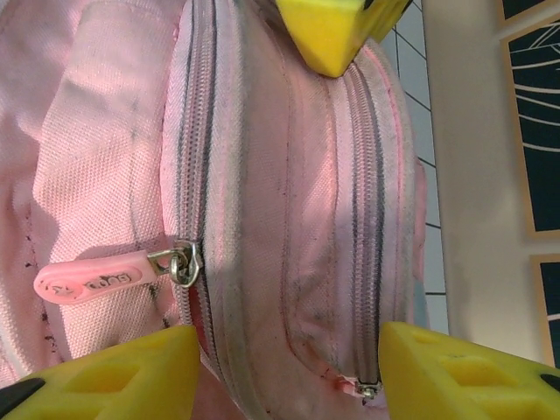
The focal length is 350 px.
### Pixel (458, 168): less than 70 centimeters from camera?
yes

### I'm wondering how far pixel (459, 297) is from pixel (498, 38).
about 42.1 centimeters

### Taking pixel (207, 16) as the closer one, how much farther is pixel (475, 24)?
about 47.9 centimeters

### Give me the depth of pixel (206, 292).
about 9.7 centimeters

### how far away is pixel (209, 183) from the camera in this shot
about 9.8 centimeters

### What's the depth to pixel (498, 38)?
about 55.6 centimeters

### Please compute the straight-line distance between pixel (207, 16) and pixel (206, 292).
about 8.5 centimeters

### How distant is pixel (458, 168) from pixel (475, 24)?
about 25.3 centimeters

